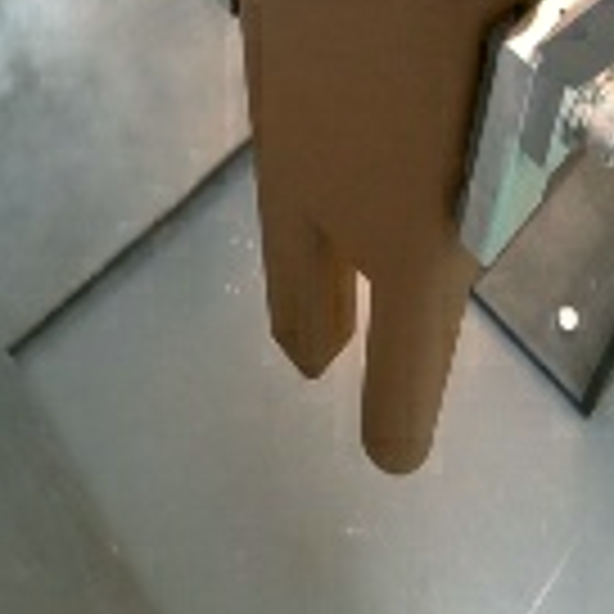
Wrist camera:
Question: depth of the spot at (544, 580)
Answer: 13.0 in

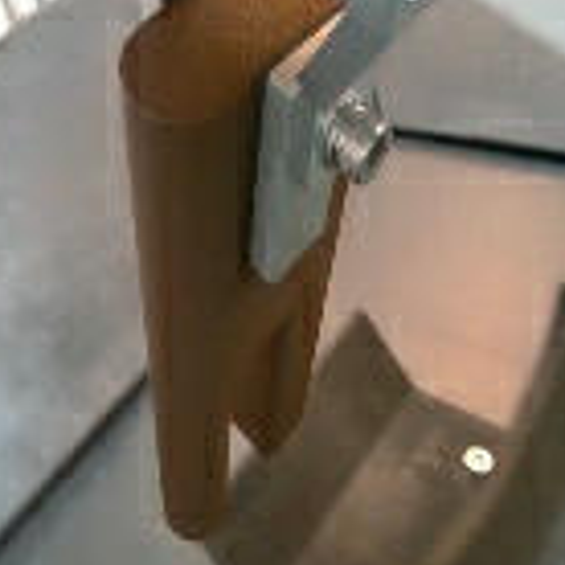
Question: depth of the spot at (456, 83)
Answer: 18.5 in

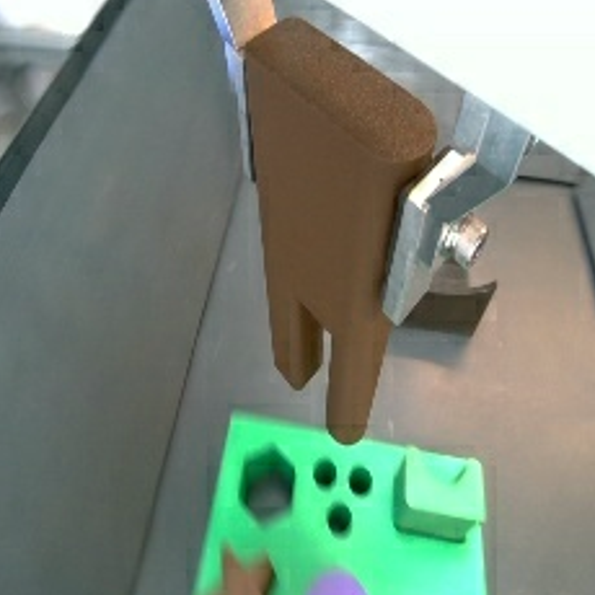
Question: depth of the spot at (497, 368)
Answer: 18.2 in

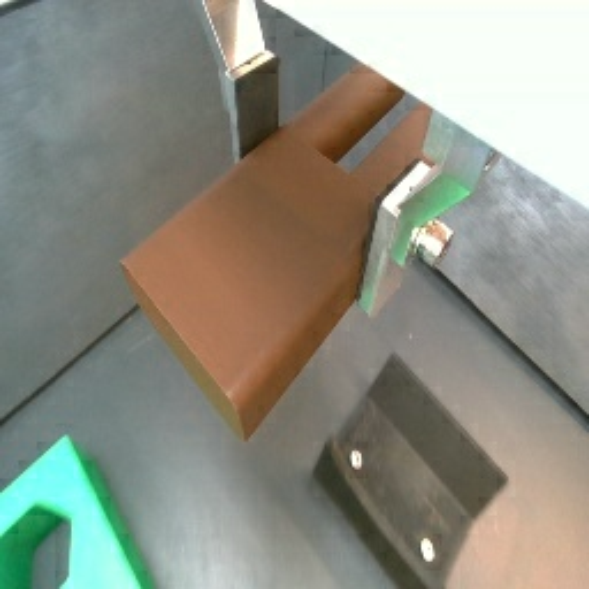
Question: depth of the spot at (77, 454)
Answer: 10.4 in

